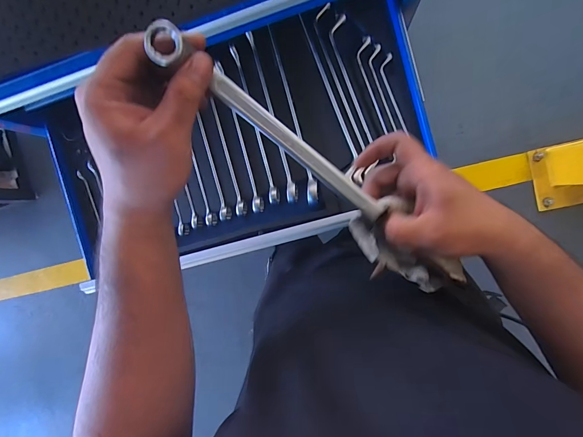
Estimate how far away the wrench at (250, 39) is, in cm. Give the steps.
Opposite edges: (250, 32), (293, 201)
Physical size across the view ≈ 27.1 cm
Apparent size = √((293 − 250)² + (201 − 32)²) = 174 px
Focal length ≈ 330 px
Depth = focal length × physical size / apparent size = 330 × 27.1 / 174 = 51.4 cm
